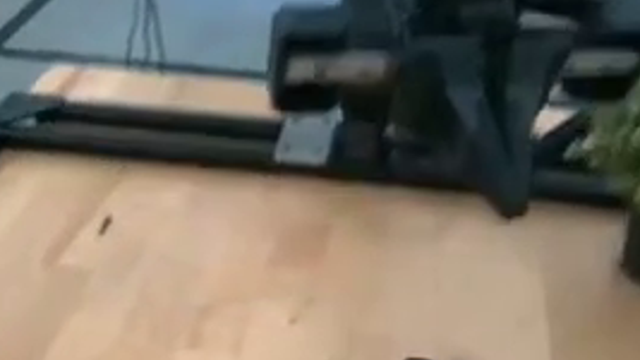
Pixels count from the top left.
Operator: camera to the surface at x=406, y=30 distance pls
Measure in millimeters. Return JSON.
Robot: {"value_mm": 340}
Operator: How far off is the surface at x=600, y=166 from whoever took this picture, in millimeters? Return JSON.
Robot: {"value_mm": 584}
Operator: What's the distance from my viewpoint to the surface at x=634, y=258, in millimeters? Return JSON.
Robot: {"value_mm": 631}
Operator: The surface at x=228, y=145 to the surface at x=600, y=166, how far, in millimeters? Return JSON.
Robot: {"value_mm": 361}
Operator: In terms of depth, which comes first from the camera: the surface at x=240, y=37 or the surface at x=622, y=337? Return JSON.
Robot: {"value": "surface at x=622, y=337"}
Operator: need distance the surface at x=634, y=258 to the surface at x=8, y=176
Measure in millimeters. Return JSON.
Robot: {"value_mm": 578}
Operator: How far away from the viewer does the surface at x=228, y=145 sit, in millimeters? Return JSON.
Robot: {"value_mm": 780}
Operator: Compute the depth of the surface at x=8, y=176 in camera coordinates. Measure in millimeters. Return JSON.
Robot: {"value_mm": 761}
